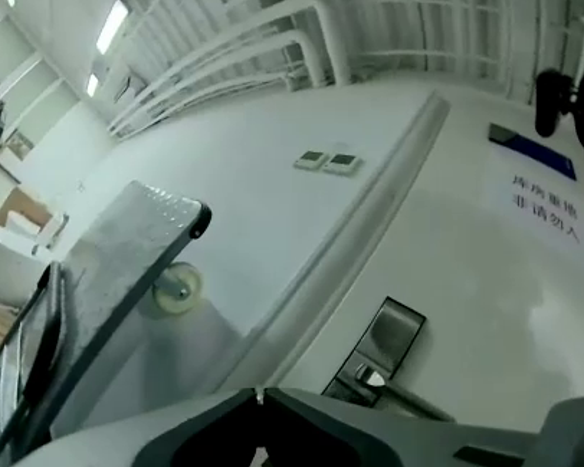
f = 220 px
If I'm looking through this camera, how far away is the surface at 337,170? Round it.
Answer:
63 cm
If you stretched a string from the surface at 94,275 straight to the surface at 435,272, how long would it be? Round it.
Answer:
71 cm
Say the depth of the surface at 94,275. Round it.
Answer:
38 cm
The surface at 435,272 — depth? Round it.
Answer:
34 cm
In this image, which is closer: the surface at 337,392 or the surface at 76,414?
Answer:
the surface at 337,392
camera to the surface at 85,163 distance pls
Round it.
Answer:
358 cm
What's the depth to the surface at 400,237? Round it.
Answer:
40 cm
